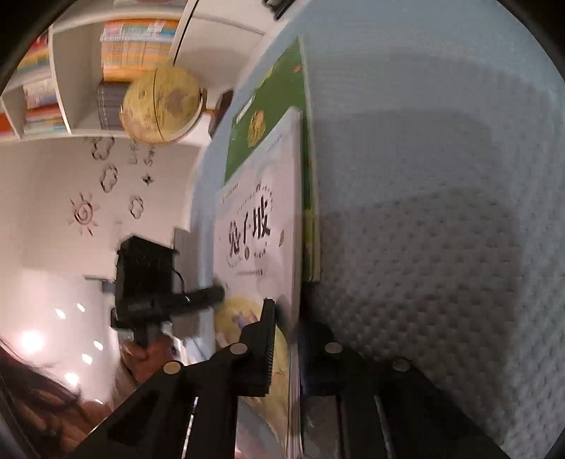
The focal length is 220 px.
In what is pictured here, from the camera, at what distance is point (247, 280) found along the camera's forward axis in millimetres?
175

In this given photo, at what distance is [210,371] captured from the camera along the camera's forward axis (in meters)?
0.064

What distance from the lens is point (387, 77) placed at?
72 mm

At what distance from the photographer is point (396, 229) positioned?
7.4cm

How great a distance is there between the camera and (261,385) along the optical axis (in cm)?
6.4

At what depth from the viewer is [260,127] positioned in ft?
0.647

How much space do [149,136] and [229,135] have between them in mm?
244

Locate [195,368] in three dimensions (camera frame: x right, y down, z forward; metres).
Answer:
(-0.033, 0.044, 0.067)

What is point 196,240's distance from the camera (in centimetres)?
43.6

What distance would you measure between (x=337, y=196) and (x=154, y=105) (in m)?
0.453

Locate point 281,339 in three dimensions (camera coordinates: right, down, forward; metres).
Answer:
(-0.002, 0.053, 0.122)

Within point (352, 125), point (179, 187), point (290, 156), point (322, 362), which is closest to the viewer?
point (322, 362)

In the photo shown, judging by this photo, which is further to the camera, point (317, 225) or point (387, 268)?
point (317, 225)

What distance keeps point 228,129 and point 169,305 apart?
11.56 inches

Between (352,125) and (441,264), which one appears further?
(352,125)

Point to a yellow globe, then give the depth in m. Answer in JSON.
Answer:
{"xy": [162, 106], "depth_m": 0.325}

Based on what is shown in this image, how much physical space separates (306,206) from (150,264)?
0.257 metres

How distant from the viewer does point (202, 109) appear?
0.433 m
